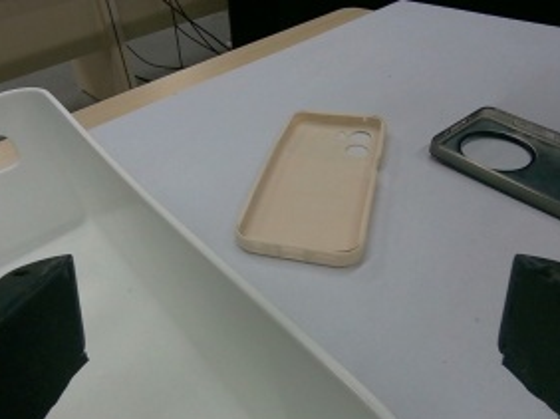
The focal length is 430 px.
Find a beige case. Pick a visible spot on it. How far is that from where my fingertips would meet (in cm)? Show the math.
Where the fingertips would meet: pixel (292, 267), depth ≈ 11.4 cm
Beige case: pixel (304, 219), depth ≈ 29.0 cm
Forward = object depth - fingertip depth = 29.0 - 11.4 = 17.6 cm
Right of the fingertips ≈ 2.3 cm
Down from the fingertips ≈ -2.0 cm
Straight-line distance = sqrt(forward^2 + right^2 + down^2) = sqrt(17.6^2 + 2.3^2 + (-2.0)^2) = 17.9 cm
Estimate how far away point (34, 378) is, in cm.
7.3
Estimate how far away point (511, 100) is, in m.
0.390
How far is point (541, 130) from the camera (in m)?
0.344
